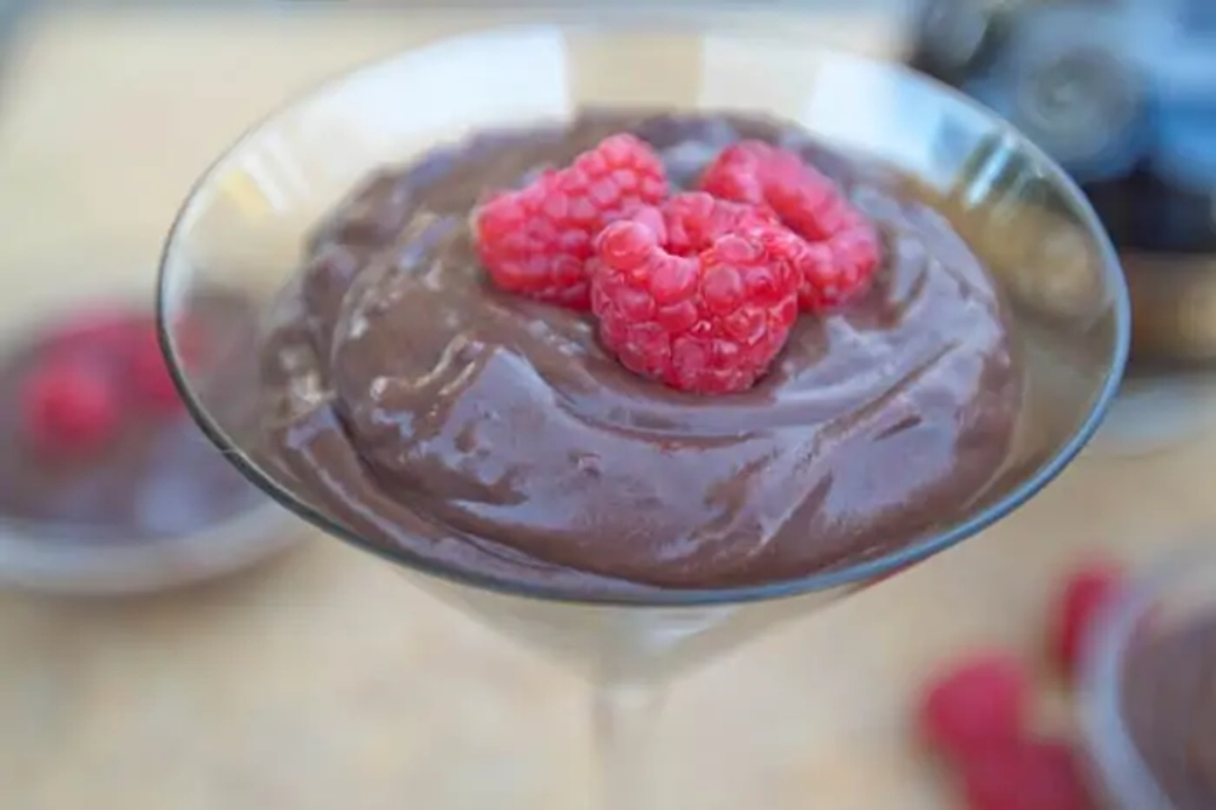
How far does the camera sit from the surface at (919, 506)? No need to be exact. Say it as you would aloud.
nine inches
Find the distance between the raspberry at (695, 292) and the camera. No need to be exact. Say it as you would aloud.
nine inches
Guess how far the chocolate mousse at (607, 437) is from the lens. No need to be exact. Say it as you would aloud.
nine inches
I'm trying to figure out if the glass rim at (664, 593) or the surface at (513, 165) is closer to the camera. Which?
the glass rim at (664, 593)
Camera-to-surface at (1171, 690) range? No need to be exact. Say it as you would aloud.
thirteen inches
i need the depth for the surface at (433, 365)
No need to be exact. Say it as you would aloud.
ten inches
